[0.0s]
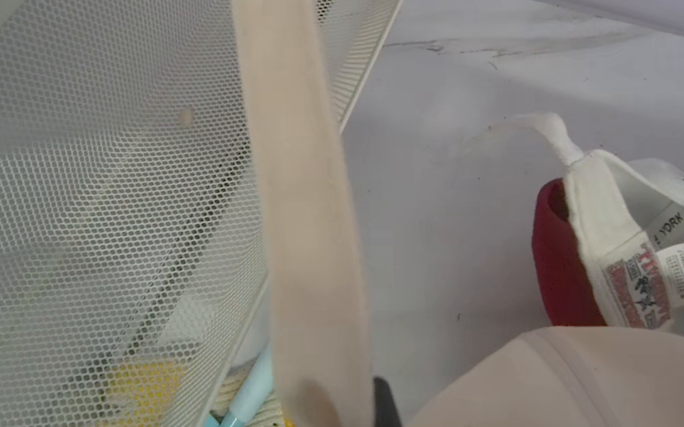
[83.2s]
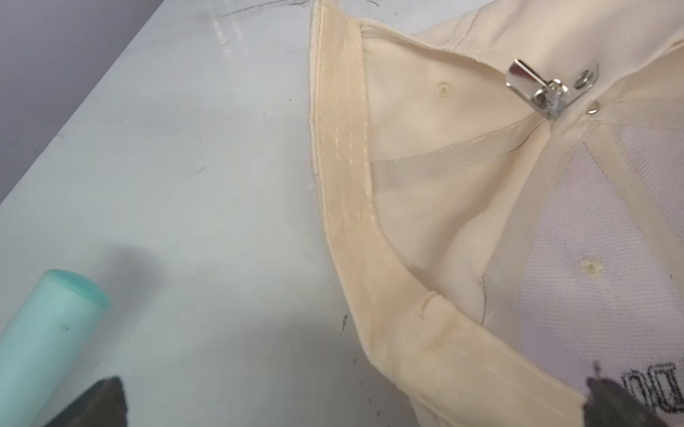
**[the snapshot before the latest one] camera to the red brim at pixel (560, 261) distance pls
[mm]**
Roughly 240 millimetres from the viewpoint.

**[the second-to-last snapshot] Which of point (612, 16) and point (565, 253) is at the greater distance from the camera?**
It's point (612, 16).

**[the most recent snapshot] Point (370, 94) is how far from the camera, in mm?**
It's roughly 208 millimetres from the lens.

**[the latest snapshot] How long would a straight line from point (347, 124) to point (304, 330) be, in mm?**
I get 79 millimetres.

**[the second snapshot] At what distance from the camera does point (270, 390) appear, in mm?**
Estimated at 181 millimetres.

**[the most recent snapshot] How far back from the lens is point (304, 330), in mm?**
Around 191 millimetres.

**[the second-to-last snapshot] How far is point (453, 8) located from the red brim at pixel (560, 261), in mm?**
About 298 millimetres.

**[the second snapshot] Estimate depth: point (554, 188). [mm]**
The camera is 204 millimetres from point (554, 188).

